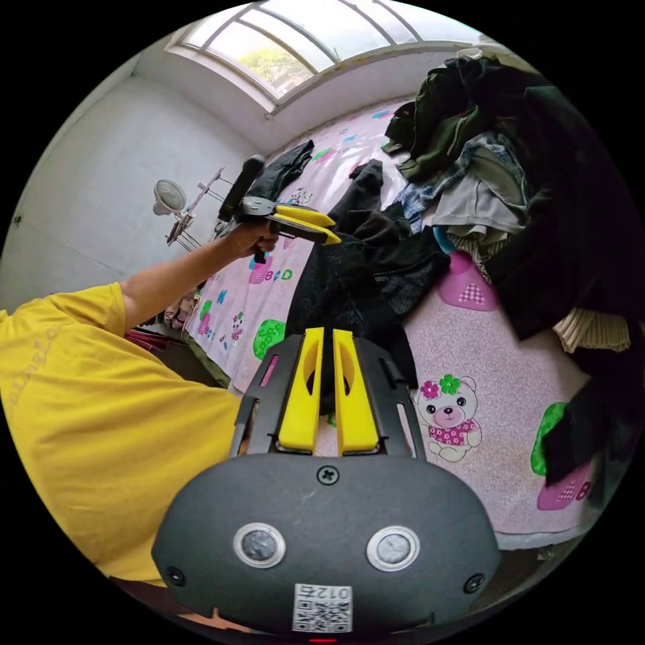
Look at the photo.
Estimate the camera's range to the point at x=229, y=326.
Looks like 76.1 centimetres.
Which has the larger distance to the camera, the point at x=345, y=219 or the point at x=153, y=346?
The point at x=153, y=346.
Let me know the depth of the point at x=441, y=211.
Roughly 33.6 centimetres.
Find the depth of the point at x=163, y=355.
Its depth is about 156.4 centimetres.
